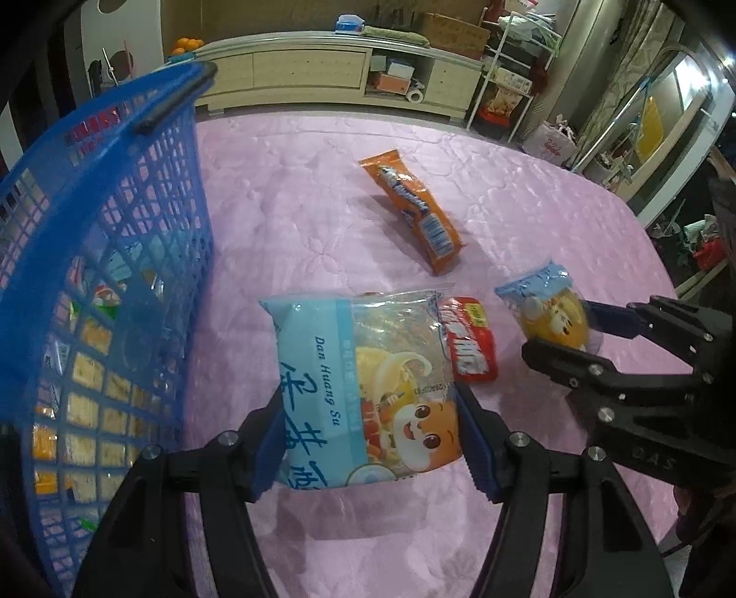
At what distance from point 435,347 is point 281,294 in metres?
0.10

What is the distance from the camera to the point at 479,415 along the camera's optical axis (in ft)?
0.27

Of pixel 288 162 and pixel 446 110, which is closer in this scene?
pixel 288 162

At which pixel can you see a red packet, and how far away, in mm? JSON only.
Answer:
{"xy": [472, 350], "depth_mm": 166}

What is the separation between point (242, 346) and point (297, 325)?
0.233 ft

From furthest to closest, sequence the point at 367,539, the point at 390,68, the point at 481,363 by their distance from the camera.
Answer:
the point at 390,68
the point at 481,363
the point at 367,539

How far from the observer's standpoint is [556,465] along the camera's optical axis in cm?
5.8

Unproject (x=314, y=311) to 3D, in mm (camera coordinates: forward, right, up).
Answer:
(101, -21, -1)

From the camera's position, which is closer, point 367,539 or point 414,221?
point 367,539

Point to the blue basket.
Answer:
(115,221)

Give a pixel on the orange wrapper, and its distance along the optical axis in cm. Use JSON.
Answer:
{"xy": [414, 212], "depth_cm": 19.6}

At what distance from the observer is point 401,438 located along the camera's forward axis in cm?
8.9

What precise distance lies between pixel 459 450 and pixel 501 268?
0.17m

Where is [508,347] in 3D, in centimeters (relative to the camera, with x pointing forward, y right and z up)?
(17.6, 9.3, -2.7)

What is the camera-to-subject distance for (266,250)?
18.2cm

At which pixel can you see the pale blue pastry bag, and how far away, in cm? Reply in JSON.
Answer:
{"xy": [368, 382], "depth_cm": 9.5}

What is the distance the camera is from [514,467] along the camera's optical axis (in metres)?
0.06

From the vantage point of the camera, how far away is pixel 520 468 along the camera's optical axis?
0.189 feet

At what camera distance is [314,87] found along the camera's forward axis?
1.04 meters

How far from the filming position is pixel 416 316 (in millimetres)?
110

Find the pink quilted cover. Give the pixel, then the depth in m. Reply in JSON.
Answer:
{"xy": [322, 193], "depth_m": 0.217}

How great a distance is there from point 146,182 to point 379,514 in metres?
0.18
